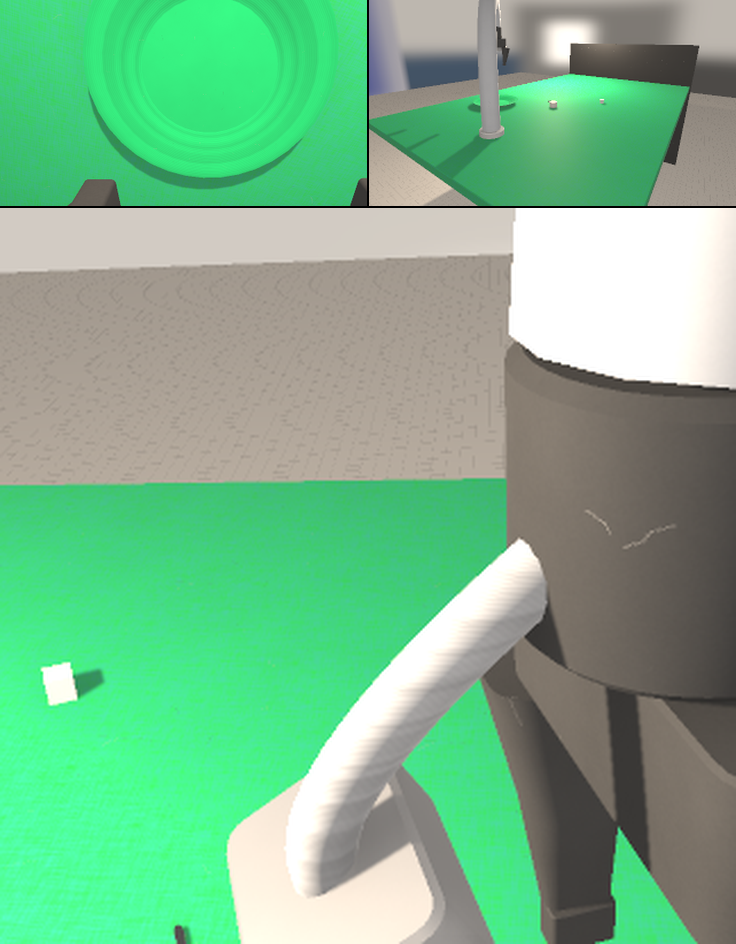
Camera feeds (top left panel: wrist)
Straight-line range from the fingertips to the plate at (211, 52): 8.1 in.
